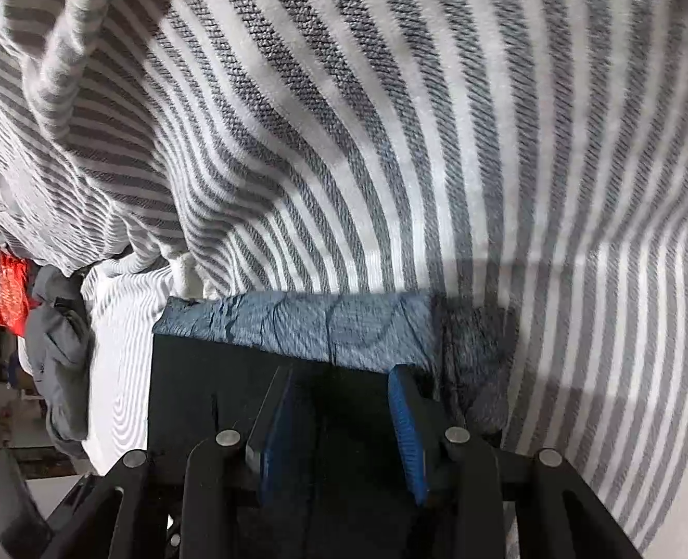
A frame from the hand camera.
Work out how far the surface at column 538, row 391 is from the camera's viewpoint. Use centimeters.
About 12.9cm.

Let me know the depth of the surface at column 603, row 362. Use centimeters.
About 11.3cm.

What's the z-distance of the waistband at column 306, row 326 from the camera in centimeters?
About 13.5cm.

